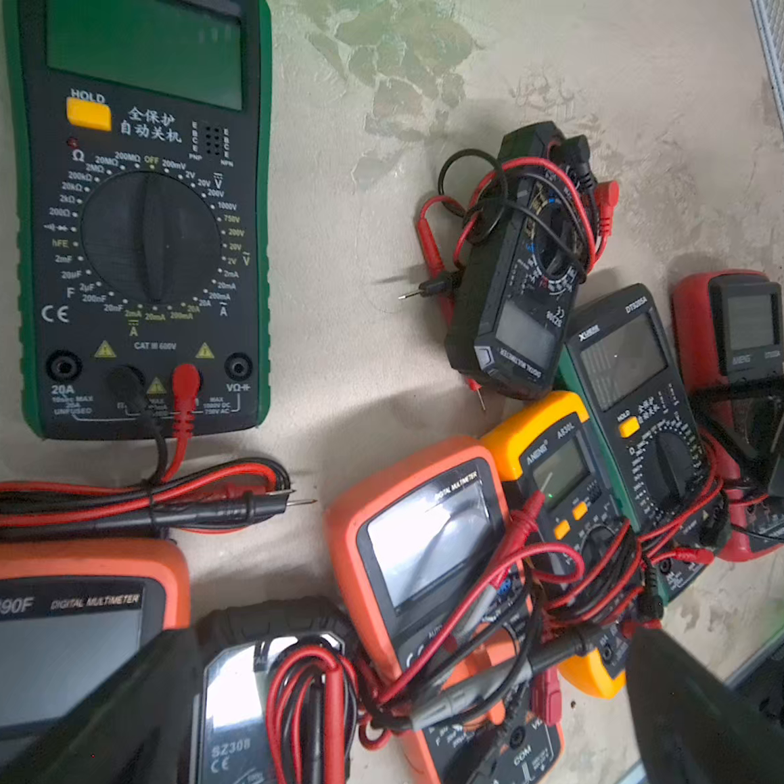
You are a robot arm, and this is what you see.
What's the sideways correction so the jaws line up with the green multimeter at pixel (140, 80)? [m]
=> Left 0.099 m.
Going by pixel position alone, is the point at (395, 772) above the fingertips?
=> No.
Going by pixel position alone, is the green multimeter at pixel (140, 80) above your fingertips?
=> Yes.
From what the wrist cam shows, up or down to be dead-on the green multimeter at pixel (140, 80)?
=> Up.
